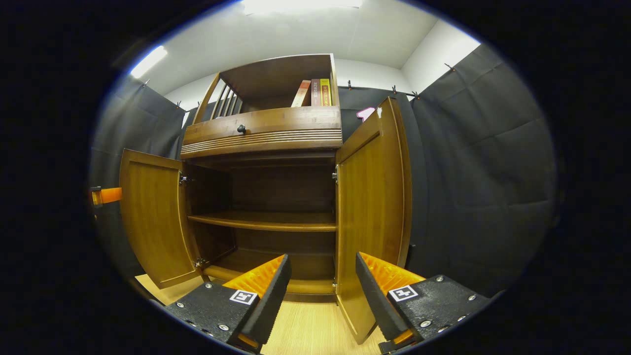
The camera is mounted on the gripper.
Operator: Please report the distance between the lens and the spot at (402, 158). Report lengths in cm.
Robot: 12.9 cm
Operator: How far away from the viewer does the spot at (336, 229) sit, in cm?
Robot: 41.7 cm
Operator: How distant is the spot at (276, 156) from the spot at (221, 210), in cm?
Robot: 49.5 cm
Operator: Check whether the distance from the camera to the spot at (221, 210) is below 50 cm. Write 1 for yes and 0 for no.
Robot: 0
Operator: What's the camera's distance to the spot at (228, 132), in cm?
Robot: 41.5 cm
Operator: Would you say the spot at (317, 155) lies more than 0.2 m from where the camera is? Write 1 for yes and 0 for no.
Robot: 1
